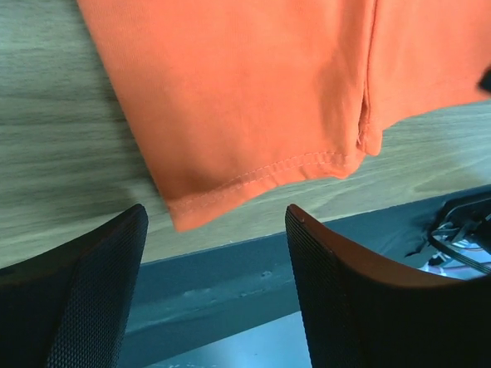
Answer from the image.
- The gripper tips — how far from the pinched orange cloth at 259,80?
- ~6.0 cm
